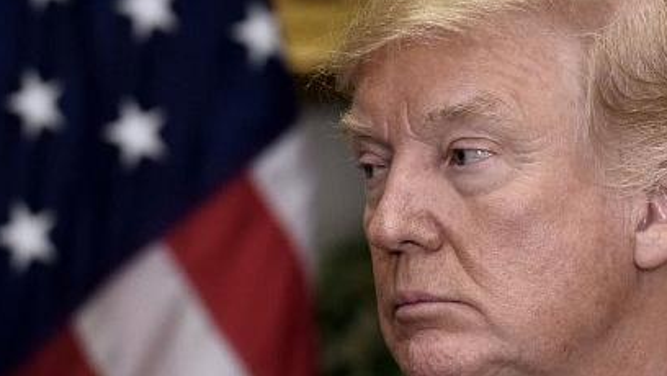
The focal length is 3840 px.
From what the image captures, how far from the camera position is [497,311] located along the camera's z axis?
4.47 m

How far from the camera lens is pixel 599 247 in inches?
178

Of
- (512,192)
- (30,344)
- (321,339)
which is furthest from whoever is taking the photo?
(321,339)

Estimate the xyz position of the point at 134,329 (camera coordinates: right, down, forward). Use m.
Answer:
(-0.38, 0.27, 7.28)

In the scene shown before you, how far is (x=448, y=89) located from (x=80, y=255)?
111 inches

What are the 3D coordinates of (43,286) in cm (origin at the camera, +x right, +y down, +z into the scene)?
(-54, 19, 719)

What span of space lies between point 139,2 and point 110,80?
0.16 metres

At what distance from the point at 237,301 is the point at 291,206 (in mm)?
249

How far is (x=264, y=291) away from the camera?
7.40m

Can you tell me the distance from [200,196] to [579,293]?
2932 millimetres

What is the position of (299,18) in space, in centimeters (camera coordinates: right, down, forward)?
(-12, -60, 1357)

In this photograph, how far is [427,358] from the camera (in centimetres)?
449

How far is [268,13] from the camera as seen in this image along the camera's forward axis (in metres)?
7.49

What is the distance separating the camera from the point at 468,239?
4.45 metres

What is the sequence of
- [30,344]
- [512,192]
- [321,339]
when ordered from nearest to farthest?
[512,192], [30,344], [321,339]

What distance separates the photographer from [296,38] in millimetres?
13550

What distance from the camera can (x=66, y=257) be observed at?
23.7 ft

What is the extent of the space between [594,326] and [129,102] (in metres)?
2.84

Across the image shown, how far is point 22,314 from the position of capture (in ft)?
23.5

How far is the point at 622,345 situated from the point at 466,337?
253 millimetres

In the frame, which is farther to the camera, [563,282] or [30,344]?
[30,344]

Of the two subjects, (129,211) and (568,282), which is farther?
(129,211)

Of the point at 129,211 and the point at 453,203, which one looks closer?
the point at 453,203
